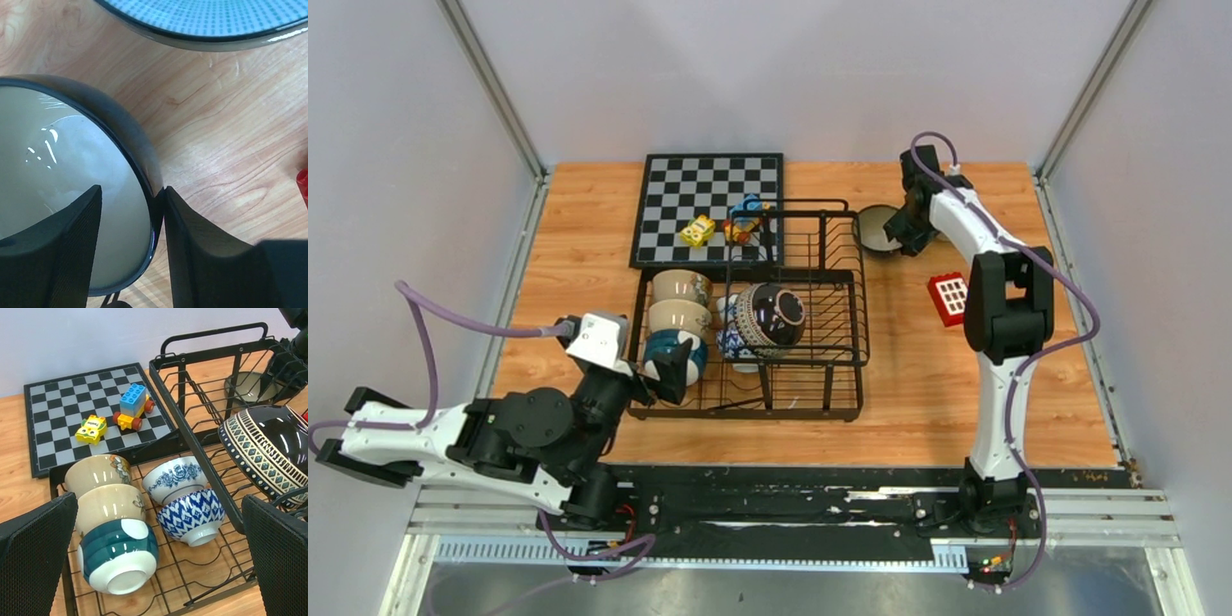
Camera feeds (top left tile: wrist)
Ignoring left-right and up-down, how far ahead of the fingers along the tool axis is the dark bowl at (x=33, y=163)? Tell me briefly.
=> 1.1 inches in the pointing direction.
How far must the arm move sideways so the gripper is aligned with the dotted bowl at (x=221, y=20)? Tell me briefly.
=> From here, 1.1 inches to the right.
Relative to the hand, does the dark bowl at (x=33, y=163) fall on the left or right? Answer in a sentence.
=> I'd say left.
